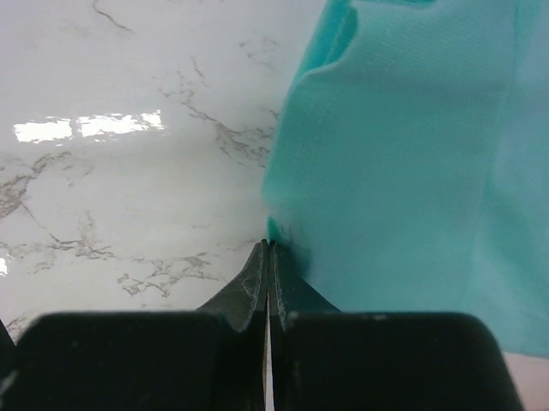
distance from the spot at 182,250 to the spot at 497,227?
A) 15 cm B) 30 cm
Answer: A) 15 cm
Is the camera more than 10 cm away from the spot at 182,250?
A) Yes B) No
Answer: A) Yes
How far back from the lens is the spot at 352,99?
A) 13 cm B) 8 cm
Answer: A) 13 cm
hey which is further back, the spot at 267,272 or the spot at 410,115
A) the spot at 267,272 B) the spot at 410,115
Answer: B) the spot at 410,115
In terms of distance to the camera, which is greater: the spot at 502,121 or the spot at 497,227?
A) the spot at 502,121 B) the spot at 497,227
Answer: B) the spot at 497,227
